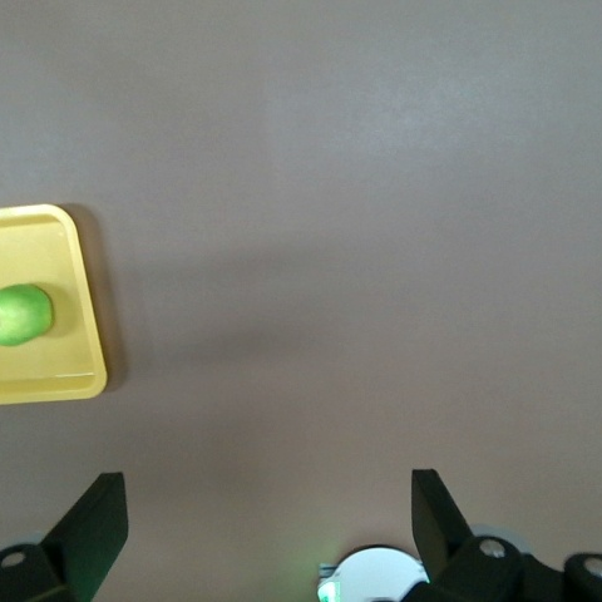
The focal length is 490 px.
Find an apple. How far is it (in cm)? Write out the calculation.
Position in the image: (14, 314)
Edge pixels: (3, 289), (28, 340)
Size in pixels = sqrt((28 - 3)**2 + (340 - 289)**2) = 57 px
Real size ~ 7.2 cm
Distance = focal length * real size / size in pixels = 490 * 7.2 / 57 = 61.9 cm
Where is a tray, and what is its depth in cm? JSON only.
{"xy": [35, 388], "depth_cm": 68.5}
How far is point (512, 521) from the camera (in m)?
0.705
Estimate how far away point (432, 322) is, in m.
0.634
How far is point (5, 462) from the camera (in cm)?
74.3
